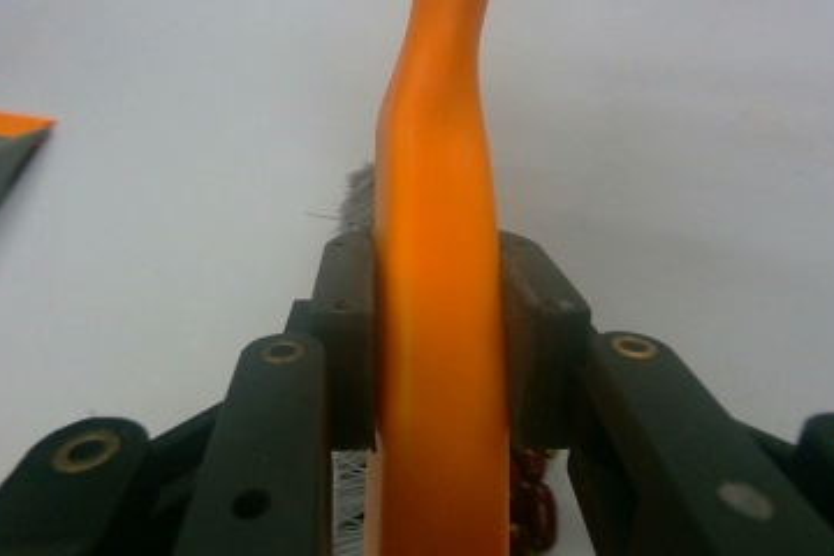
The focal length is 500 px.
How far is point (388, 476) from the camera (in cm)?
8.1
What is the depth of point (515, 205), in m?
0.161
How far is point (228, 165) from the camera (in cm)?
20.0
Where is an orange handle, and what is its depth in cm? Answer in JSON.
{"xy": [436, 466], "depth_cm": 8.0}
